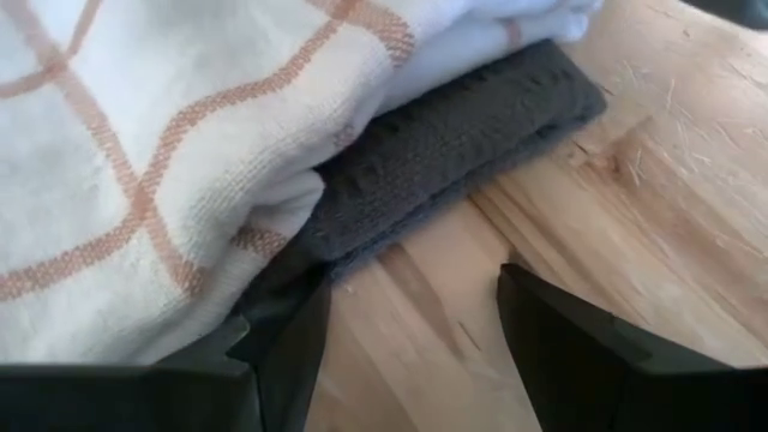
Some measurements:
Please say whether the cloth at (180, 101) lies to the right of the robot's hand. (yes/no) no
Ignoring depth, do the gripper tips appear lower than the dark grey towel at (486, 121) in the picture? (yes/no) yes
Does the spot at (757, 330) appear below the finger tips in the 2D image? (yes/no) yes
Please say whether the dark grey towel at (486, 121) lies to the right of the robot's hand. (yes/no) yes
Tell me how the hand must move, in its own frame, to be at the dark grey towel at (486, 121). 17 mm right, 43 mm up, 12 mm forward
